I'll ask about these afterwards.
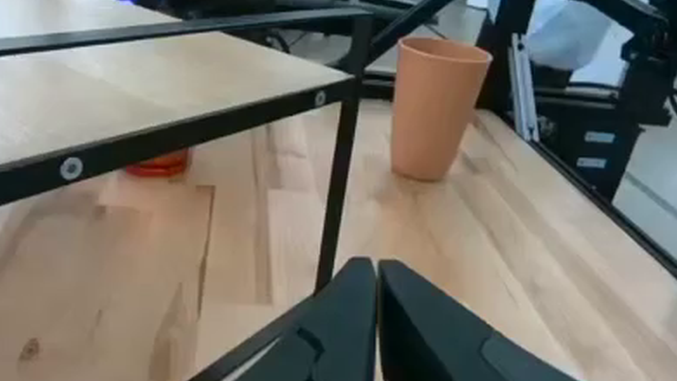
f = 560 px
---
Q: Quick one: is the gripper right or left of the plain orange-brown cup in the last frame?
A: Left
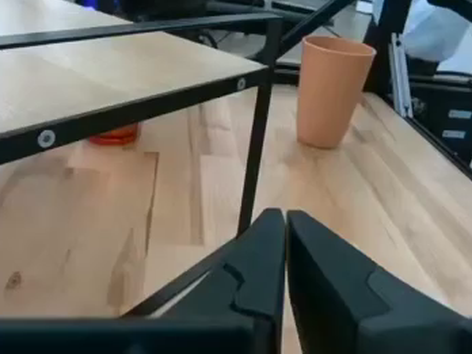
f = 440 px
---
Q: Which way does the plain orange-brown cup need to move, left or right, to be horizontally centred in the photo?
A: Left
